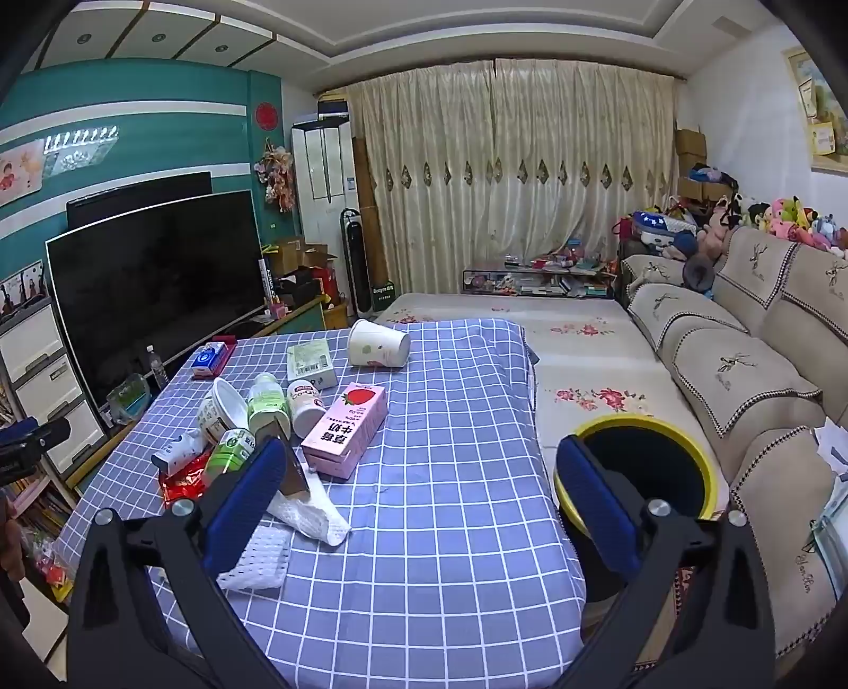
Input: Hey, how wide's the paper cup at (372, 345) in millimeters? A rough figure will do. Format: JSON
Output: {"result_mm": 63}
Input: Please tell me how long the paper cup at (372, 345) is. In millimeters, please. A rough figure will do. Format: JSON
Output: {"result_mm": 95}
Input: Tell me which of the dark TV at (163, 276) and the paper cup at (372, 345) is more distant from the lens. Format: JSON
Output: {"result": "dark TV"}
